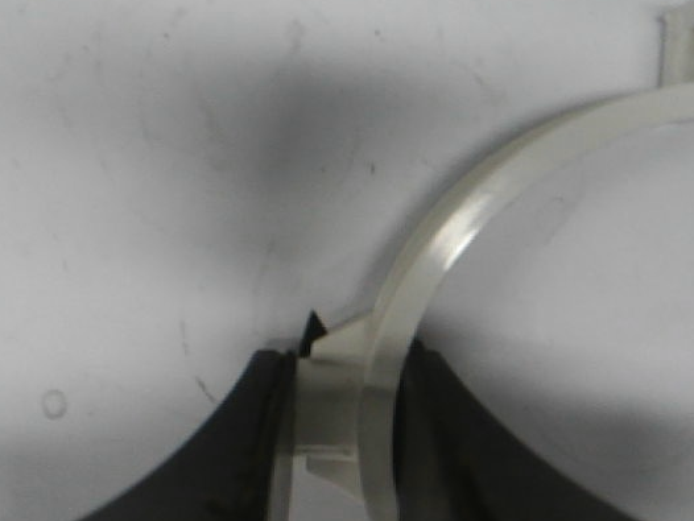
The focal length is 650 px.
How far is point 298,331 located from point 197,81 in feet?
0.171

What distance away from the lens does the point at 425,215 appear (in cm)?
12.8

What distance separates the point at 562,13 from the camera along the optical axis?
4.91 inches

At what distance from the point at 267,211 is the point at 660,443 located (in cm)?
9.5

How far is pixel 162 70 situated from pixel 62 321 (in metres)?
0.052

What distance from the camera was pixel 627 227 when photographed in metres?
0.131

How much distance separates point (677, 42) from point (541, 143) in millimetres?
35

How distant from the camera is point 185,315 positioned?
5.01 inches

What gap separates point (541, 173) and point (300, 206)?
0.045 metres

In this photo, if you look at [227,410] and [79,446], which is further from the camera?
[79,446]

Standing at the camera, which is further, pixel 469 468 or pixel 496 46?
pixel 496 46

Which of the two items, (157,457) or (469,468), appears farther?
(157,457)

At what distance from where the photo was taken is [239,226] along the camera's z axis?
12.6cm

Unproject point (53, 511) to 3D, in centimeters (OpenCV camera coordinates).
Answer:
(-5.8, 5.0, 13.1)

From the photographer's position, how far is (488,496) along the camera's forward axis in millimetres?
73

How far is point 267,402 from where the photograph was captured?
0.100 meters

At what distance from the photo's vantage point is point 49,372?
0.127 m

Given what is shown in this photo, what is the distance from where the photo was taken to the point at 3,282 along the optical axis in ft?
0.407

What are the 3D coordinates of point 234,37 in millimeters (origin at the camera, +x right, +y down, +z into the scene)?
(-21, -42, 121)

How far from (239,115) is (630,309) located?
8.7cm

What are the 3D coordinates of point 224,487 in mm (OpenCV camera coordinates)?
(-14, 26, 75)
